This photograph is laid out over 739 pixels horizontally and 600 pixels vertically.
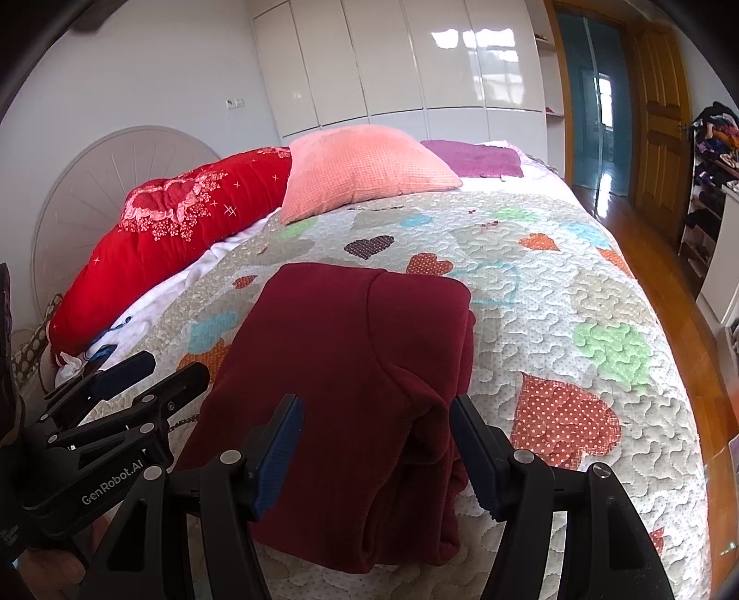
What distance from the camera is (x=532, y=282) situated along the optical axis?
288 mm

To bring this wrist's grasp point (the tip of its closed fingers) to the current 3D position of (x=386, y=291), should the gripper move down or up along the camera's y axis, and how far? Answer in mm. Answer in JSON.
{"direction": "up", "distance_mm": 65}

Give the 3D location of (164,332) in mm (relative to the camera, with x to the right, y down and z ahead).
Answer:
(-332, 7, 369)

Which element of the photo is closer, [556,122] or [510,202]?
[510,202]

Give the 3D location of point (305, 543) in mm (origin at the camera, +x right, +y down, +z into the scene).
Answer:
(-31, 100, 101)

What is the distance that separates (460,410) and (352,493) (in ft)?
0.205

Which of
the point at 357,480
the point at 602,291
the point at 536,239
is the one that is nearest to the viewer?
the point at 357,480

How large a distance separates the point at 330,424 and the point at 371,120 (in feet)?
7.340

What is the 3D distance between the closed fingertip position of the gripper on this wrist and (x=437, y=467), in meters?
0.051

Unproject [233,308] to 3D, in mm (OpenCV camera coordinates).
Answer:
(-203, -28, 381)

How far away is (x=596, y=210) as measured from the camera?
1.835m

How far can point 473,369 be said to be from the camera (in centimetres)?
22.5

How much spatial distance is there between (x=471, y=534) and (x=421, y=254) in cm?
34.1

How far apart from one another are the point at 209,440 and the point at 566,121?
115.43 inches

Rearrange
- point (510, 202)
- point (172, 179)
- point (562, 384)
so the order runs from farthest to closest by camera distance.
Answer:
1. point (172, 179)
2. point (510, 202)
3. point (562, 384)

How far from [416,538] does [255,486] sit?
0.333 ft

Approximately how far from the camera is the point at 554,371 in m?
0.199

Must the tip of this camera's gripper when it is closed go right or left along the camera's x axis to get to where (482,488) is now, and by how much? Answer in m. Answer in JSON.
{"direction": "right", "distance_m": 0.033}

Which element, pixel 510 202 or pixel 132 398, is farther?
pixel 510 202

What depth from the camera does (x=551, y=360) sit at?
0.208 metres

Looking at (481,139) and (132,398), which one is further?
(481,139)

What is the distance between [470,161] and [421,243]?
513 mm

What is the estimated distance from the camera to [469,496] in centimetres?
14.9

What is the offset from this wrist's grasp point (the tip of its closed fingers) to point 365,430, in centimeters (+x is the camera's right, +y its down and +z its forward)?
(-0.4, 1.4, 0.5)

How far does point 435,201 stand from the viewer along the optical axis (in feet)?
1.770

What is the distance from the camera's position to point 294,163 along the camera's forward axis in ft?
2.081

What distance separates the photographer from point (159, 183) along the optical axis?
23.89 inches
